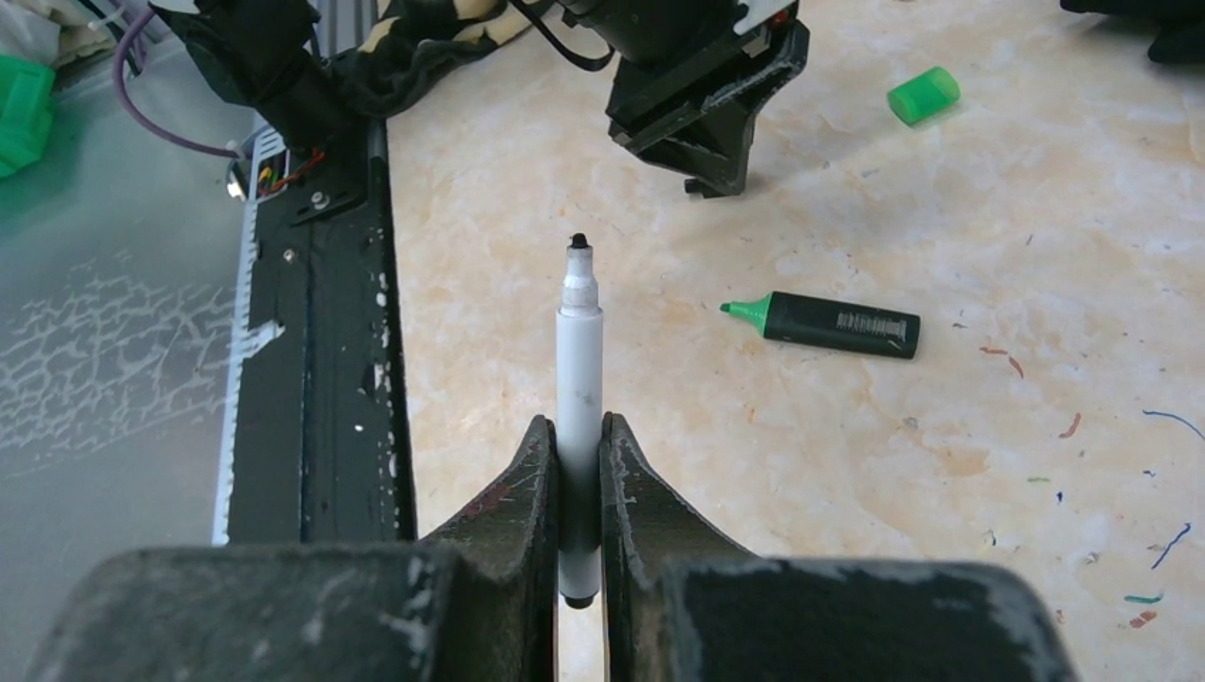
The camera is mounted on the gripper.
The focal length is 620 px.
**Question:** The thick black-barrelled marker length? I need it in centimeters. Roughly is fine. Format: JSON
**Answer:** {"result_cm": 10}

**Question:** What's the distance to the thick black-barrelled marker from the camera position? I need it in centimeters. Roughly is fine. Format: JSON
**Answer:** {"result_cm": 32}

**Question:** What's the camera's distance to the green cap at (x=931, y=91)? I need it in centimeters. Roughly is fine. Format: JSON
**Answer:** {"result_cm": 36}

